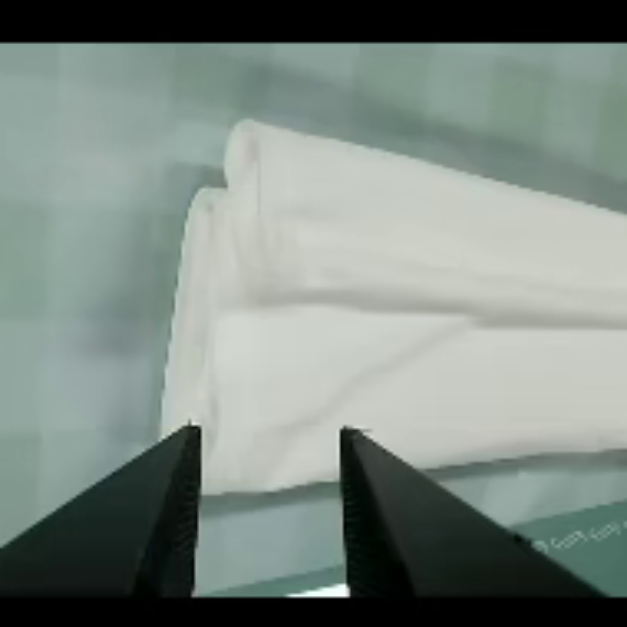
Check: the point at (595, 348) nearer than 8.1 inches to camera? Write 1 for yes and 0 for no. 0
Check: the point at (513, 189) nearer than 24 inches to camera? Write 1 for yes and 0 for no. 1
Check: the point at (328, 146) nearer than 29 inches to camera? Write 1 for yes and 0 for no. 1
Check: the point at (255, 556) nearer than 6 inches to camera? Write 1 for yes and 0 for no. 0
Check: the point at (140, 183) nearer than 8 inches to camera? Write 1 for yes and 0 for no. 0
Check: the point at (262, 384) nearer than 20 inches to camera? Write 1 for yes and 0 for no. 1
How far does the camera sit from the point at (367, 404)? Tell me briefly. Close to 13.8 inches.
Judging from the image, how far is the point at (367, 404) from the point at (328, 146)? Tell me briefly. Just about 4.5 inches.
